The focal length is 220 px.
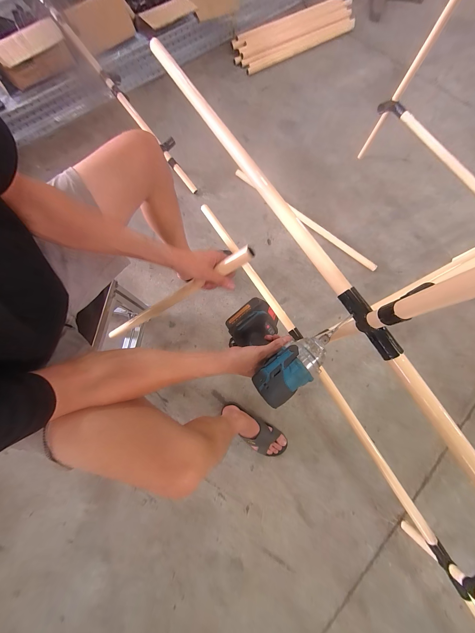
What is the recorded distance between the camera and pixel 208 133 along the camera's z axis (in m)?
1.056

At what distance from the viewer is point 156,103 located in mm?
1137

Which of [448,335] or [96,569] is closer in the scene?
[96,569]

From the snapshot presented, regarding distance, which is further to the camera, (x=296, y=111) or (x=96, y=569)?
(x=296, y=111)

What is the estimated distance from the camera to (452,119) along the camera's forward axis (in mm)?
1106

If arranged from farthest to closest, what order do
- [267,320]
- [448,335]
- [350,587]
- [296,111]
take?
[296,111] → [448,335] → [350,587] → [267,320]

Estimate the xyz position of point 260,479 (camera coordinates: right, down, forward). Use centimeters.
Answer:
(7.7, 54.7, 74.2)

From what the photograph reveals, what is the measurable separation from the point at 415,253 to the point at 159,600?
1.524 metres

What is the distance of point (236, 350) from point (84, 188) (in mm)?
429

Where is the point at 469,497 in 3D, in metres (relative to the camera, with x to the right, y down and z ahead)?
(0.756, 0.590, 0.718)

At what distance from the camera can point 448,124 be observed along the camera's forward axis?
1118 mm

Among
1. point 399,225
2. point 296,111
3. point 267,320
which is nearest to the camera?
point 267,320

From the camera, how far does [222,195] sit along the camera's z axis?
39.81 inches

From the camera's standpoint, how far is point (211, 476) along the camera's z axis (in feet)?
2.475

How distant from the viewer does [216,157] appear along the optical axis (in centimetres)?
107.5

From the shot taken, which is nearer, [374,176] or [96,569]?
[96,569]

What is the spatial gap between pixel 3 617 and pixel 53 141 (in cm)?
188.0

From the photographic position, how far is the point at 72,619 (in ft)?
2.171

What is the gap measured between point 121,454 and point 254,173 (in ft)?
1.763

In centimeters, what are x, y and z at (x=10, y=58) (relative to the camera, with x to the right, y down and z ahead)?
(-83.3, -94.8, 81.1)

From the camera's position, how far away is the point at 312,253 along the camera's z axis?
1.339ft

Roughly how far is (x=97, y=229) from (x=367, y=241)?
1017mm

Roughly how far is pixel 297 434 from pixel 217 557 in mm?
437
